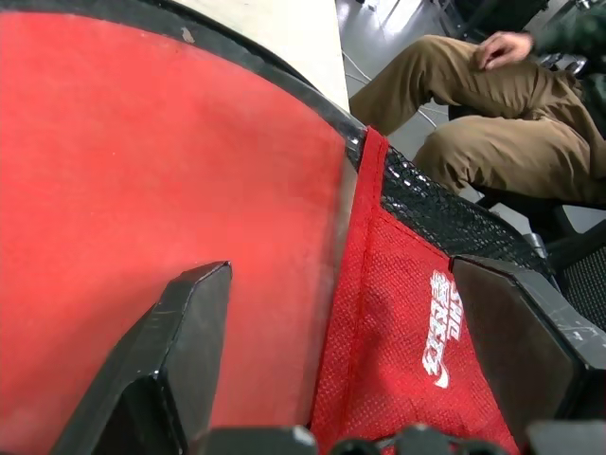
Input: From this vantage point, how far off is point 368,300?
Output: approximately 134 millimetres
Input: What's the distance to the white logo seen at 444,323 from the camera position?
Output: approximately 146 millimetres
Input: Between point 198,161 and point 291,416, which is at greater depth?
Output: point 198,161
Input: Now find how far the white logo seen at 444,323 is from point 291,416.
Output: approximately 74 millimetres
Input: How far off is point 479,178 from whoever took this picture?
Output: approximately 835 millimetres
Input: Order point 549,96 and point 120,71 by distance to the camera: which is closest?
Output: point 120,71
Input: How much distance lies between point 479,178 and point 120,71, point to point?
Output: approximately 838 millimetres
